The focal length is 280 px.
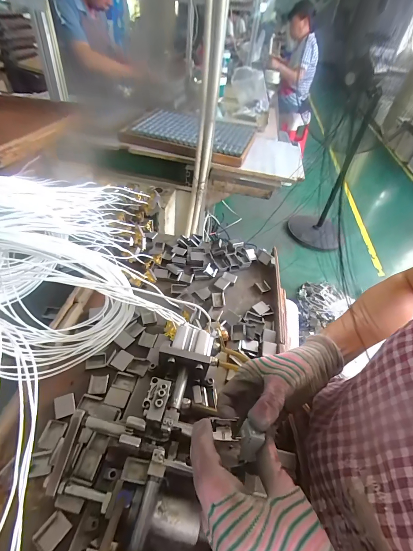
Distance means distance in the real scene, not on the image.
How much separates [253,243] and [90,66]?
4.524 feet

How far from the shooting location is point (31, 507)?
1.088 feet

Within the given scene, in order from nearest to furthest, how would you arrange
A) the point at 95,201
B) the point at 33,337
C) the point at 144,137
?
1. the point at 33,337
2. the point at 95,201
3. the point at 144,137

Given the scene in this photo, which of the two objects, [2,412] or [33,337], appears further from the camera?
[33,337]

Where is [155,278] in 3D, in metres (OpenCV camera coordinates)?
(-0.110, 0.007, 0.607)

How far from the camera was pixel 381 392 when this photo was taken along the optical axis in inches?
9.79

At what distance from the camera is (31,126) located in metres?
0.856

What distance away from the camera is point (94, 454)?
1.208 feet

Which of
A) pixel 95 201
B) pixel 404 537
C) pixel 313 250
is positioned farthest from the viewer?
pixel 313 250

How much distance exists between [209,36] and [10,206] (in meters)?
0.881

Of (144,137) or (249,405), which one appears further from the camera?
(144,137)

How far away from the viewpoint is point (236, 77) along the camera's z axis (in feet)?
6.196

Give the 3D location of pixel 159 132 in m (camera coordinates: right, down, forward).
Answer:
(-0.200, -0.601, 1.182)

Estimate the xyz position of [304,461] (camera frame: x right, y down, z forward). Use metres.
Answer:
(0.120, 0.227, 0.344)

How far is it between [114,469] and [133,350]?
175mm

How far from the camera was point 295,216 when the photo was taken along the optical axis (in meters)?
2.292

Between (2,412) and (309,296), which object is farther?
(309,296)

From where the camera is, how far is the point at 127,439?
324mm

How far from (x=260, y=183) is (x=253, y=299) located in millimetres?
612

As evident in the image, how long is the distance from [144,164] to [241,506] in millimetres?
1077

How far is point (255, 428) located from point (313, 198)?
2470mm

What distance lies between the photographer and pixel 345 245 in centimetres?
218.4

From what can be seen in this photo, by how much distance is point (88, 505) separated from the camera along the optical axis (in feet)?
1.073
